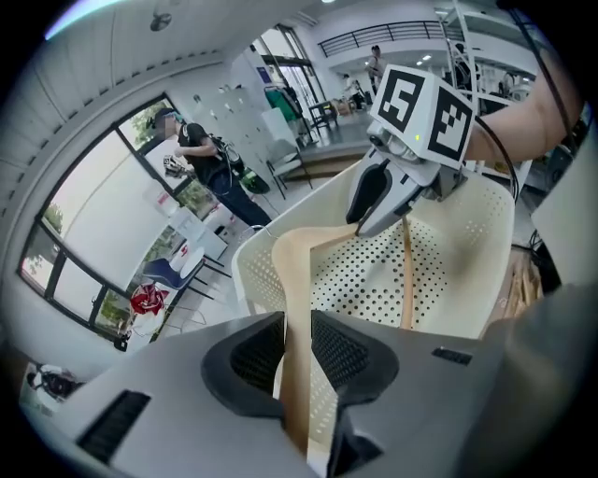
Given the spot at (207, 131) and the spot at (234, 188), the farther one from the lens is the spot at (207, 131).
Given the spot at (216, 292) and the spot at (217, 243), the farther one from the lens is the spot at (217, 243).
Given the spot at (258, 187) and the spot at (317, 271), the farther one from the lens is the spot at (258, 187).
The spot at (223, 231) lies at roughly 2.0 meters from the camera.
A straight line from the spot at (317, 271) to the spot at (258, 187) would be 1.4 meters long.
